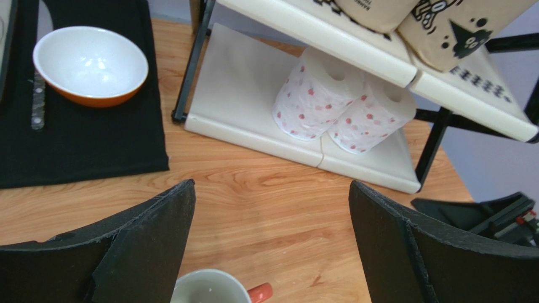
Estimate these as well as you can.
### How far is the mug at column 208, row 285 laterally from where the fingertips are?
A: 6 centimeters to the right
B: 6 centimeters to the left
B: 6 centimeters to the left

